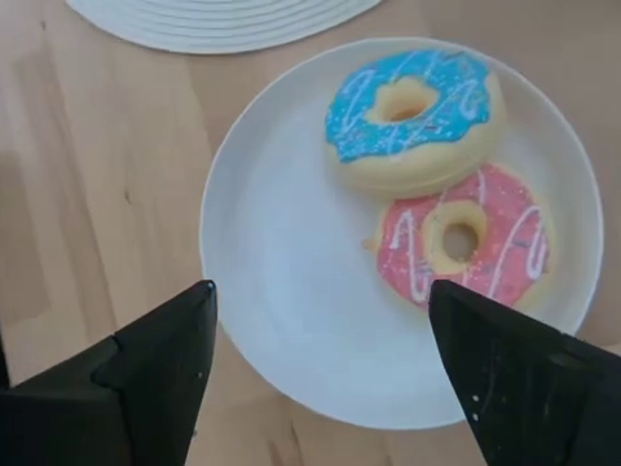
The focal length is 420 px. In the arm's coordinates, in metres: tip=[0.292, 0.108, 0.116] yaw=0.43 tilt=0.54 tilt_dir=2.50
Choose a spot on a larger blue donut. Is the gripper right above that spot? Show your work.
Larger blue donut: at (453, 71)
Where the gripper would land: (376, 291)
Gap right in the picture: about 0.040 m
Gap up in the picture: about 0.098 m
Picture right, in the arm's axes = (cos(yaw), sin(yaw)) = (cos(0.43), sin(0.43)) = (0.909, 0.417)
Picture up, in the arm's axes = (-sin(yaw), cos(yaw)) = (-0.417, 0.909)
Move = gap right * picture right + gap up * picture up = 0.040 * (0.909, 0.417) + 0.098 * (-0.417, 0.909) = (-0.005, 0.106) m
New position = tip + move = (0.292, 0.108) + (-0.005, 0.106) = (0.287, 0.214) m
Distance to move = sqrt((-0.005)^2 + 0.106^2) = 0.106 m
Lined up (within 0.02 m)? 0.106 >= 0.02, so no
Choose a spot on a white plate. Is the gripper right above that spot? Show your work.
White plate: at (338, 343)
Where the gripper would land: (376, 291)
Gap right in the picture: about -0.021 m
Gap up in the picture: about -0.028 m
Picture right, in the arm's axes = (cos(yaw), sin(yaw)) = (cos(0.43), sin(0.43)) = (0.909, 0.417)
Picture up, in the arm's axes = (-sin(yaw), cos(yaw)) = (-0.417, 0.909)
Move = gap right * picture right + gap up * picture up = -0.021 * (0.909, 0.417) + (-0.028) * (-0.417, 0.909) = (-0.007, -0.034) m
New position = tip + move = (0.292, 0.108) + (-0.007, -0.034) = (0.285, 0.074) m
Distance to move = sqrt((-0.007)^2 + (-0.034)^2) = 0.035 m
Lined up (within 0.02 m)? 0.035 >= 0.02, so no
